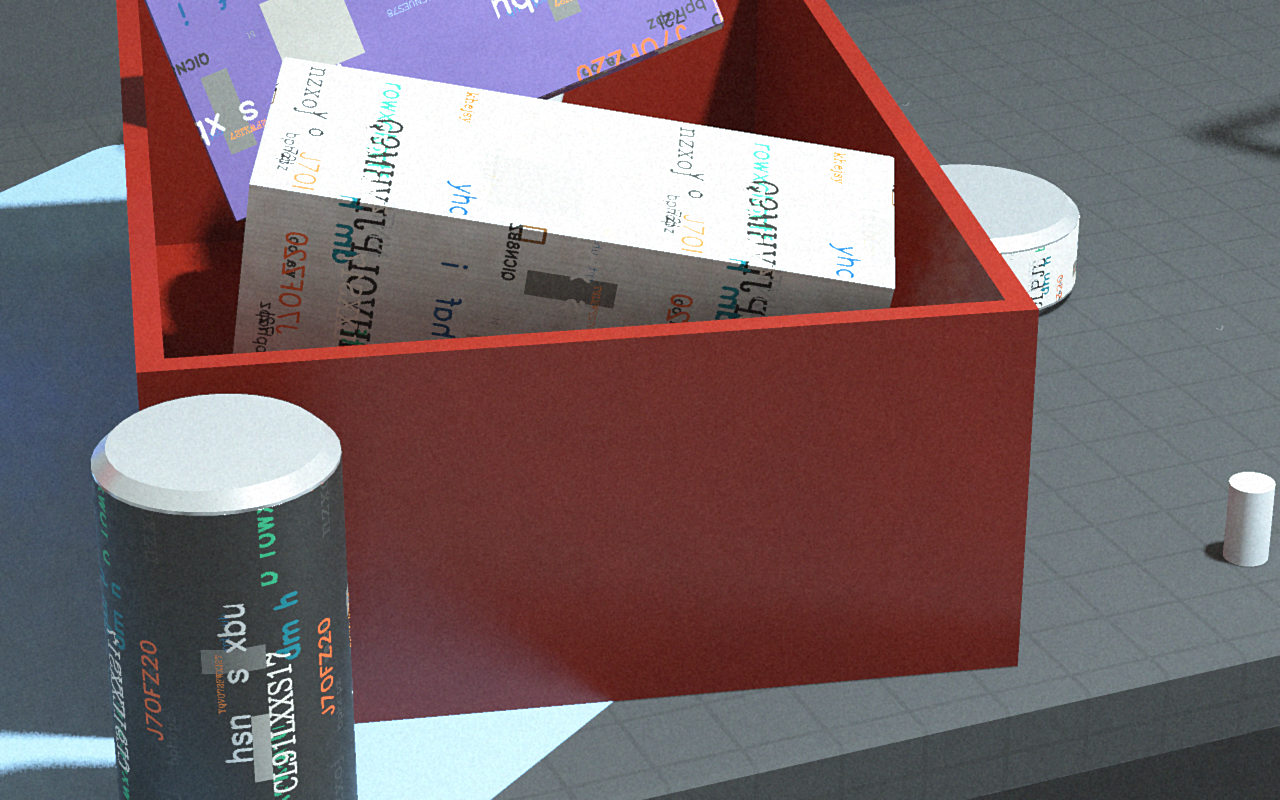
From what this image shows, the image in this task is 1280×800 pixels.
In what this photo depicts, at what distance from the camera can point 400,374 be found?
888mm

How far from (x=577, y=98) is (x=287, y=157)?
350 mm

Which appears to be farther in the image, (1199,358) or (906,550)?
(1199,358)

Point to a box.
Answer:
(537, 218)

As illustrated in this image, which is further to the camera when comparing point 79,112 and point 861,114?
point 79,112

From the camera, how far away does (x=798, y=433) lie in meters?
0.918

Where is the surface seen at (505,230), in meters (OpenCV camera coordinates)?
(-0.039, -0.049, 0.917)

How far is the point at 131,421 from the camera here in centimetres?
84.2

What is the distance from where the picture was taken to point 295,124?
937 millimetres

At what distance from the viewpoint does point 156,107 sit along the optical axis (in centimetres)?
123.3

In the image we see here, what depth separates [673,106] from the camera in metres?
1.269

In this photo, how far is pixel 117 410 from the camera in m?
1.128

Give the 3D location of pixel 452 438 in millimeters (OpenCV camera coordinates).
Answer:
(-54, 11, 900)

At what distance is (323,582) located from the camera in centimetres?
83.1

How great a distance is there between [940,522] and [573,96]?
0.376 m

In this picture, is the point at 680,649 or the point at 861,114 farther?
the point at 861,114

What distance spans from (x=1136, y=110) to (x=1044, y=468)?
14.29 inches

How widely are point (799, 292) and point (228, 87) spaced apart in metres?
0.224
